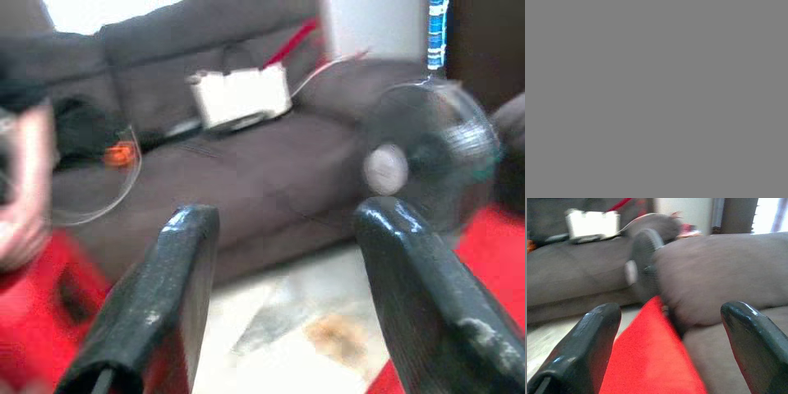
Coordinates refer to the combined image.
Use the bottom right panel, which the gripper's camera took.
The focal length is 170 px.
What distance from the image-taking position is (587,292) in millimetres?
898

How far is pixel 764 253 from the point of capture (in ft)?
1.351

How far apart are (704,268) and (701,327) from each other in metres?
0.135

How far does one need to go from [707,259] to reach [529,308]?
3.151 feet

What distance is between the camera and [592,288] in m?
0.888

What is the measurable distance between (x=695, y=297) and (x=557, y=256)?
81.4 cm

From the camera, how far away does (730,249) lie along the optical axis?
40.7 centimetres

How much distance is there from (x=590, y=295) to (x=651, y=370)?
28.70 inches

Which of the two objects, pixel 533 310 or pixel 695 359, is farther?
pixel 533 310

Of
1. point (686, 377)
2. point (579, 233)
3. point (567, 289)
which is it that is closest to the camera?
point (686, 377)

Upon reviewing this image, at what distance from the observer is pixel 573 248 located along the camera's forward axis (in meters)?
0.899

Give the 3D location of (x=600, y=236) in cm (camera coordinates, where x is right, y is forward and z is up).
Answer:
(-34.0, 99.6, 34.5)

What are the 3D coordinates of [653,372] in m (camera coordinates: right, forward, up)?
(-0.006, 0.306, -0.146)

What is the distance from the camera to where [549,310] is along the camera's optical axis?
3.001 feet

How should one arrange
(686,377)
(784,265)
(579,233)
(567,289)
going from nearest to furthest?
(686,377) < (784,265) < (567,289) < (579,233)

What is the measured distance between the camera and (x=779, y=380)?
5.8 cm

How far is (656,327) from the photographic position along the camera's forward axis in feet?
1.343

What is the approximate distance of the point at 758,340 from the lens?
0.067m

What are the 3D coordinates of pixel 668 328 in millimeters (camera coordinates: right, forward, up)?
(28, 403, -86)

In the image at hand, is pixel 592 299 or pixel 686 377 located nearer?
pixel 686 377

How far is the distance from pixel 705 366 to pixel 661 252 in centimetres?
29.7

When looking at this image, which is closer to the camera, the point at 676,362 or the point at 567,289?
the point at 676,362

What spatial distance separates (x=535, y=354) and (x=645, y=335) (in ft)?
2.525
